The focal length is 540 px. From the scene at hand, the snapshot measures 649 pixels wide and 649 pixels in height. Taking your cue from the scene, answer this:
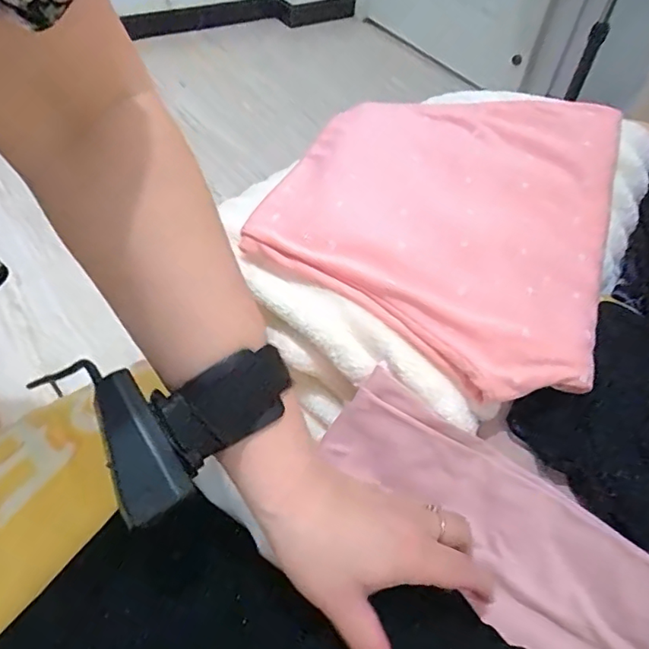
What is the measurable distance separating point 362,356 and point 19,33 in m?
0.246

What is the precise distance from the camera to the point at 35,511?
14.53 inches

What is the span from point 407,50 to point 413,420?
204.6 centimetres

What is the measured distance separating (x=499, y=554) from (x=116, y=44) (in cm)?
34.3

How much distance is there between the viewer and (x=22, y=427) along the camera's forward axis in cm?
40.1

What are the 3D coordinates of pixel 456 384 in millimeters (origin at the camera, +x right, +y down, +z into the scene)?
(86, 40, 353)

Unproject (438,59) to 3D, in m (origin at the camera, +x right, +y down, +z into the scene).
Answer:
(0.419, -0.971, 1.977)

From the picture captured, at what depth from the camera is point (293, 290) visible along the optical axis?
372mm

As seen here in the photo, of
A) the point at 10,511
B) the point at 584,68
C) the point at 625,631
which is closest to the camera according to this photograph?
the point at 625,631

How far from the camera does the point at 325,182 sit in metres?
0.426

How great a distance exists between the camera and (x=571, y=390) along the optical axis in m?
0.360

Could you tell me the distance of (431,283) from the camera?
363 mm

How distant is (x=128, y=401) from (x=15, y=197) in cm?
112.2

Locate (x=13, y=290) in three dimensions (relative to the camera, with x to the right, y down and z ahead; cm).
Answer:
(-57.6, -6.3, 99.8)

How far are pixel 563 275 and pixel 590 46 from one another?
4.630ft

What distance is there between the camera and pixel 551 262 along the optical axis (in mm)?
401

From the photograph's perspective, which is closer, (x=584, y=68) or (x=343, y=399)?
(x=343, y=399)

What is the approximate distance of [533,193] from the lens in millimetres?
433

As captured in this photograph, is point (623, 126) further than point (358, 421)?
Yes

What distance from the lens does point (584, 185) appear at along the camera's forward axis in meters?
0.443

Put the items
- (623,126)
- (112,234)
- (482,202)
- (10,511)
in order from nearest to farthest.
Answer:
(112,234) → (10,511) → (482,202) → (623,126)

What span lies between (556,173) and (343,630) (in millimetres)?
374
